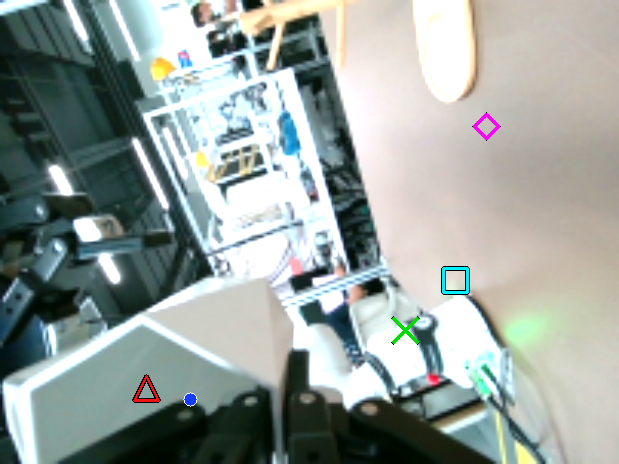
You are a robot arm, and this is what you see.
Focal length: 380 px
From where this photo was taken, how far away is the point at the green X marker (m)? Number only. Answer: 0.843
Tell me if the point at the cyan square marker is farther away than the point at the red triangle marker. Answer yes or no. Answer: yes
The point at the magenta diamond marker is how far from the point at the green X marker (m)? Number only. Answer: 0.476
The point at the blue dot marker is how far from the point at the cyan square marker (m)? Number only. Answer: 0.821
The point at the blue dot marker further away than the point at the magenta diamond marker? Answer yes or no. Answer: no
